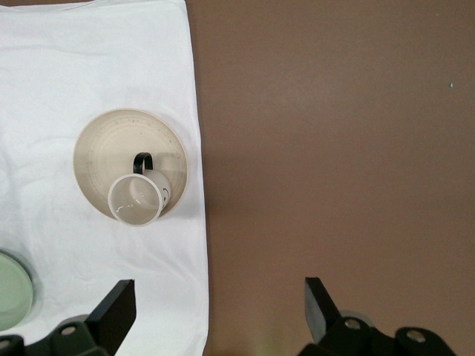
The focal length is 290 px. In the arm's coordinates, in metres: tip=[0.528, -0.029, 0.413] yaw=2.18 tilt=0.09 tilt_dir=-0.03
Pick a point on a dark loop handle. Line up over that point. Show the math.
Dark loop handle: pixel (142, 157)
Spot straight below the gripper: (243, 168)
Error right in the image ~ -0.177 m
Error up in the image ~ 0.032 m
Image right, in the arm's axes = (cos(yaw), sin(yaw)) = (cos(2.18), sin(2.18)) = (-0.572, 0.820)
Image up, in the arm's axes = (-sin(yaw), cos(yaw)) = (-0.820, -0.572)
Move = error right * image right + error up * image up = -0.177 * (-0.572, 0.820) + 0.032 * (-0.820, -0.572) = (0.075, -0.163) m
New position = tip + move = (0.528, -0.029) + (0.075, -0.163) = (0.603, -0.192) m
Distance to move = sqrt(0.075**2 + (-0.163)**2) = 0.179 m
Lined up before moving (within 0.02 m)? 0.179 >= 0.02, so no
